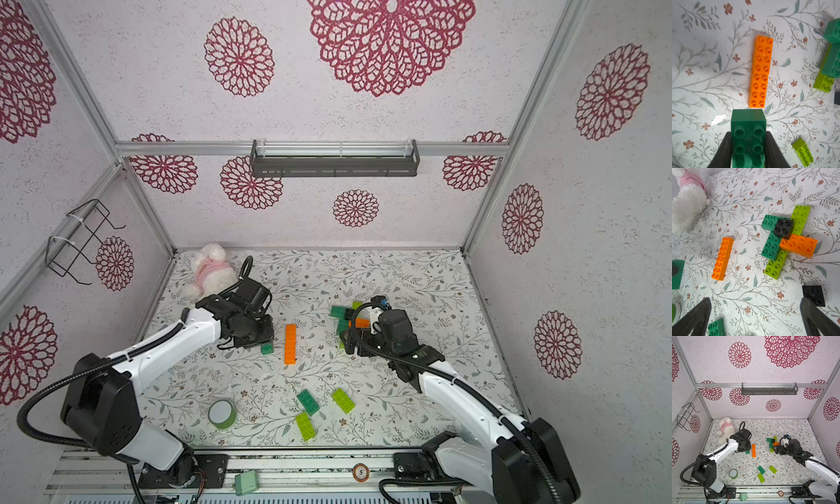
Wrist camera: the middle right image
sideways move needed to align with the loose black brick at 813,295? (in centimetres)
10.1 centimetres right
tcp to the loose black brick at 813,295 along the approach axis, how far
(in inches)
Approximately 2.1 inches
